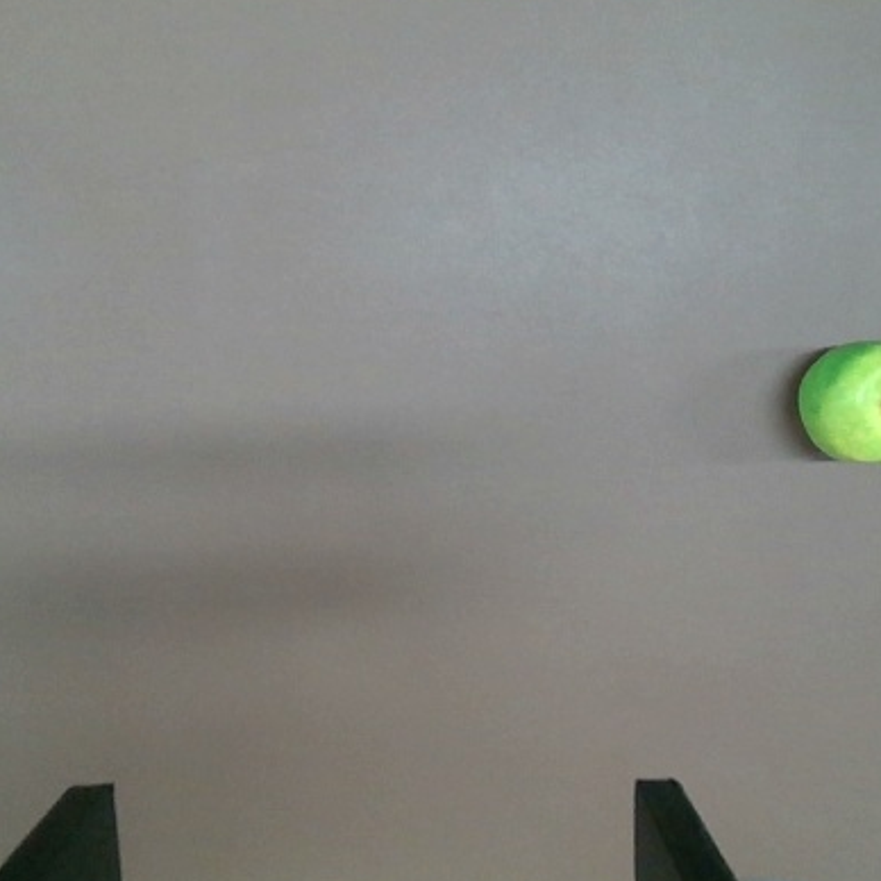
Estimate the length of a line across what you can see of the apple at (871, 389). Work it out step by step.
Physical size ~ 7.5 cm
Opposite edges: (871, 341), (871, 462)
Apparent size = 462 - 341 = 121 px
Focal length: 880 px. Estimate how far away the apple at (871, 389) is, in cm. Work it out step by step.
Distance from the camera = focal length * physical size / apparent size = 880 * 7.5 / 121 = 54.5 cm
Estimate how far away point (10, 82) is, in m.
0.565
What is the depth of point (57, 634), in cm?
63.4
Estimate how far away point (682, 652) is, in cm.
63.5
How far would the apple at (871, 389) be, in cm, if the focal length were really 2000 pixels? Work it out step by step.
Distance from the camera = focal length * physical size / apparent size = 2000 * 7.5 / 121 = 124.0 cm
